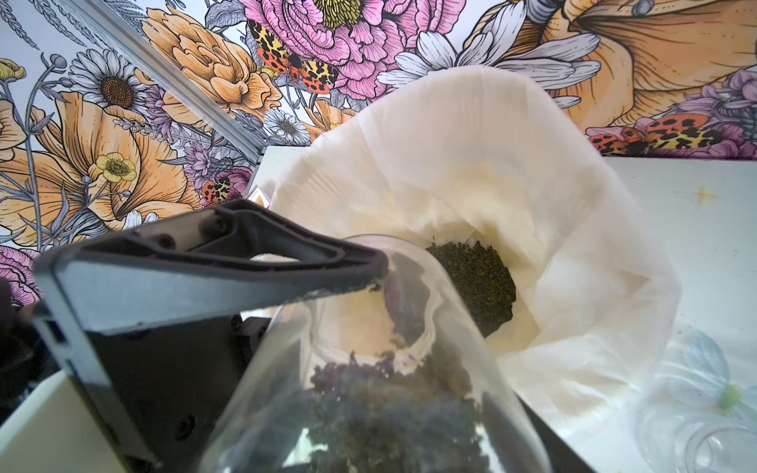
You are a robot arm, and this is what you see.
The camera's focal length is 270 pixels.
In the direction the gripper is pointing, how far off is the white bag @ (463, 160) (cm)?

About 22.6 centimeters along the axis.

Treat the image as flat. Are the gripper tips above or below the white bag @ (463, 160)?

The gripper tips appear below the white bag @ (463, 160) in the image.

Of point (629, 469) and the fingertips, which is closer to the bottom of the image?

Point (629, 469) is nearer the bottom of the image than the fingertips.

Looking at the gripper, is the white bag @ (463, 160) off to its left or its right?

Pretty sure it's right.

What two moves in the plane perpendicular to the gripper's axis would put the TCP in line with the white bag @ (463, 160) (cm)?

The gripper should go 9.5 centimeters to the right and 3.9 centimeters up.

